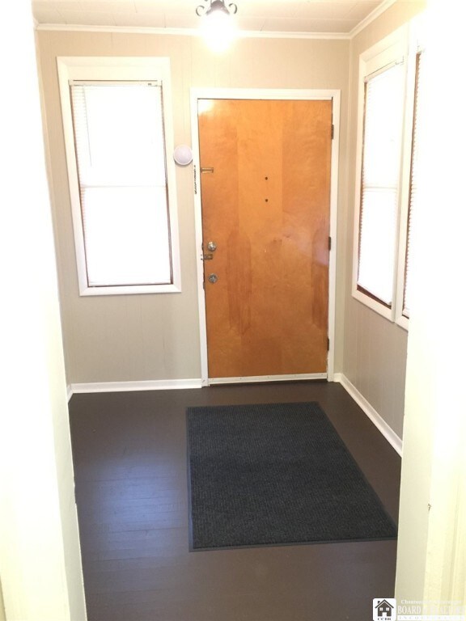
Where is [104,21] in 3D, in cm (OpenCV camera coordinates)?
(-83, -187, 328)

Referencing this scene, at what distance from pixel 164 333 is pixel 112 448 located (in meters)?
1.05

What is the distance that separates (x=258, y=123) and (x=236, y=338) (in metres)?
1.60

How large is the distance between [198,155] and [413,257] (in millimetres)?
2674

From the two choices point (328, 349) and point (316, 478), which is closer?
point (316, 478)

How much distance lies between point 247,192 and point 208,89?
0.75m

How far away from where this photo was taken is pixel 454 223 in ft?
3.57

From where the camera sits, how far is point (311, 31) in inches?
137

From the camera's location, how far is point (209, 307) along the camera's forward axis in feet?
12.8

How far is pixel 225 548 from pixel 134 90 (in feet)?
9.63

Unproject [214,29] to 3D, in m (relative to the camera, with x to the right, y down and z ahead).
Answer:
(-0.11, -1.76, 3.18)

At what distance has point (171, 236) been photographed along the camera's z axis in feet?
12.3

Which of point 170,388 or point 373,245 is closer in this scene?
point 373,245

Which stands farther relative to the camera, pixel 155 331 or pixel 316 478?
pixel 155 331

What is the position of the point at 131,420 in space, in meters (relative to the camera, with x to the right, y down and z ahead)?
(-0.70, 0.76, 3.49)

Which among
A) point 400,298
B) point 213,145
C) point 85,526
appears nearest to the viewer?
point 85,526

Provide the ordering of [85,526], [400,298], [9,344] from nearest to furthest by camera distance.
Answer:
[9,344], [85,526], [400,298]

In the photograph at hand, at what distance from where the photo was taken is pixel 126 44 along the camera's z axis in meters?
3.43

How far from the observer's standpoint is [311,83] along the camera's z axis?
362 centimetres

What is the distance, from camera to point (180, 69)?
138 inches

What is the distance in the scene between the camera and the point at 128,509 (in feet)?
8.34

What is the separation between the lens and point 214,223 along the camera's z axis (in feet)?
12.3

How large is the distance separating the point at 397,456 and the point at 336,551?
93 cm
